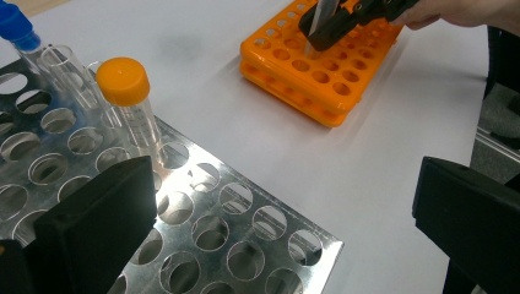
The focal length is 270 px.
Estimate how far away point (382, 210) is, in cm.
24.4
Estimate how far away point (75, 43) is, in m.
0.297
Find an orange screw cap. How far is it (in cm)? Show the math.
Position in the image: (122, 77)
Edges: (115, 58), (131, 105)
Span in the image = sqrt((131 - 115)^2 + (105 - 58)^2) = 50 px
True span: about 2.3 cm
Distance from the camera = focal length * true span / span in the image = 270 * 2.3 / 50 = 12.4 cm
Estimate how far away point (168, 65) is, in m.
0.299
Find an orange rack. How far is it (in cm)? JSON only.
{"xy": [320, 85], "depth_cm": 24.6}
